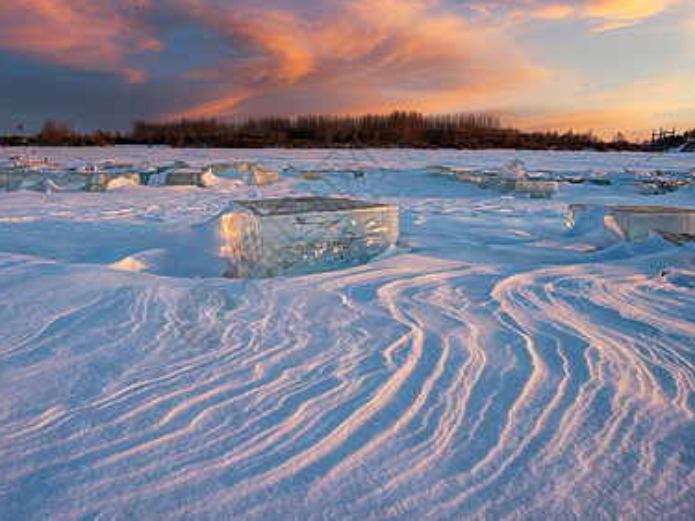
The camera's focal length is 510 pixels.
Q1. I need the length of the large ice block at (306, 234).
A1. 1.45 metres

